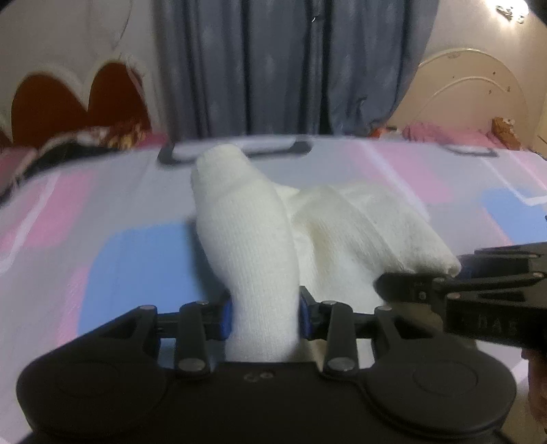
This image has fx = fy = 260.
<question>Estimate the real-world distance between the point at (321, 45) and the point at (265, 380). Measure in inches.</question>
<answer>About 48.8 in, straight-line.</answer>
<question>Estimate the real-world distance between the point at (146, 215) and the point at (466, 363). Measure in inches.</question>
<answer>About 11.7 in, straight-line.</answer>
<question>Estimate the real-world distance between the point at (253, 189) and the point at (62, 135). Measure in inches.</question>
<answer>About 50.8 in, straight-line.</answer>
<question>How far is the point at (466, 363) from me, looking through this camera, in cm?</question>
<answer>The depth is 4.9 cm.</answer>
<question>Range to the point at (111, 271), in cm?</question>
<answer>21.5 cm, roughly.</answer>
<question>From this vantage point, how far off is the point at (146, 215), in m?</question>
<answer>About 0.267 m.</answer>
